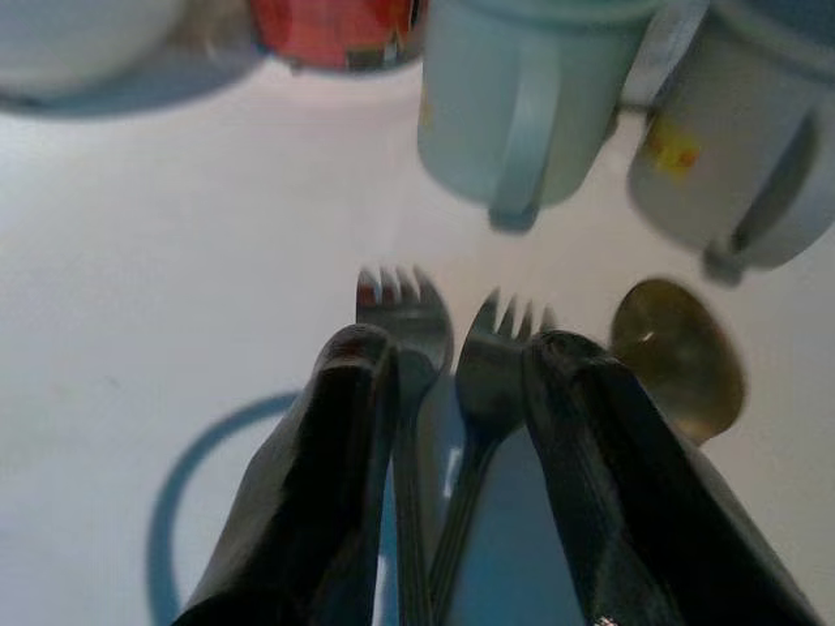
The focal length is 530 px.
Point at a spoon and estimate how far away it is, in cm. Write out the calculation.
Location: (668, 339)
Endpoints: (628, 293), (734, 422)
Size in pixels = √((734 - 628)² + (422 - 293)²) = 167 px
Physical size ≈ 5.3 cm
Depth = focal length × physical size / size in pixels = 530 × 5.3 / 167 = 16.8 cm
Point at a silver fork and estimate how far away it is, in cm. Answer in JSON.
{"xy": [398, 305], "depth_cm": 17.7}
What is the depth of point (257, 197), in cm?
20.8
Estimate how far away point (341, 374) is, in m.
0.081
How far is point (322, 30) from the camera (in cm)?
25.0
